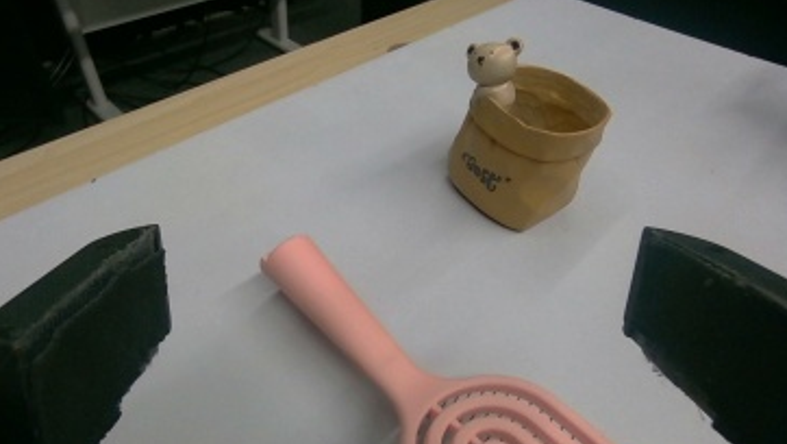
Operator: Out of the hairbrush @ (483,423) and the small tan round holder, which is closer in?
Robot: Should be the hairbrush.
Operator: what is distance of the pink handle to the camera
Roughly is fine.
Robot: About 235 mm.
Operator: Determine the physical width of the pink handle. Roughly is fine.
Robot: About 21 mm across.
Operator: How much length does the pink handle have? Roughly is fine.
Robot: Roughly 95 mm at its longest.
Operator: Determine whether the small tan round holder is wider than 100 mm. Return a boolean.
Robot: false
